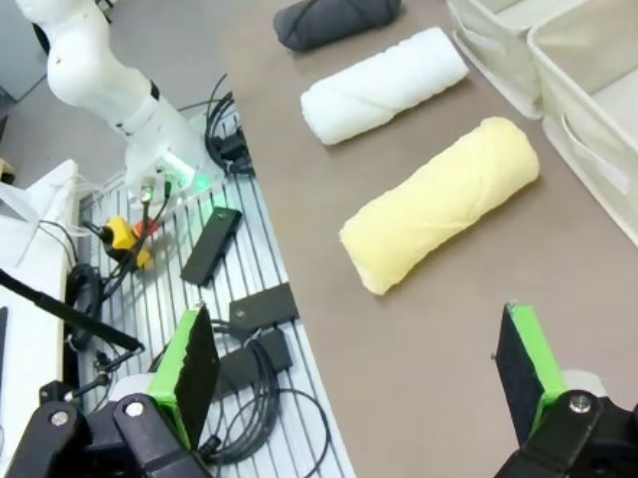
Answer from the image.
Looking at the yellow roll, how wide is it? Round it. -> around 8 cm
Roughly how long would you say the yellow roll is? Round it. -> around 22 cm
